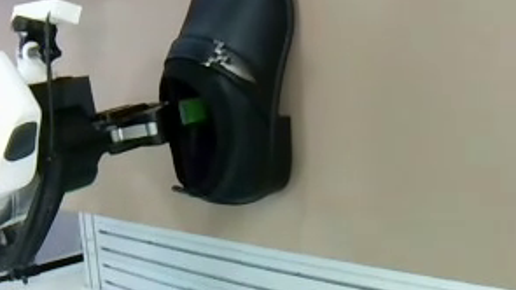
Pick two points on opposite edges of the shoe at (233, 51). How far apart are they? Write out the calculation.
Real span ≈ 9.9 cm
Edge pixels: (169, 50), (286, 53)
Apparent span = √((286 - 169)² + (53 - 50)²) = 117 px
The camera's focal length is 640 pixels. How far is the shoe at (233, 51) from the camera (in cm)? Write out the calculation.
Distance = focal length · real span / apparent span = 640 · 9.9 / 117 = 54.2 cm
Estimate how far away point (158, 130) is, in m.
0.50
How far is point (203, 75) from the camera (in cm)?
50.0
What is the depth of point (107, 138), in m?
0.47
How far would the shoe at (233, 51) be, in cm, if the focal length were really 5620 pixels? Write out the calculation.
Distance = focal length · real span / apparent span = 5620 · 9.9 / 117 = 475.5 cm
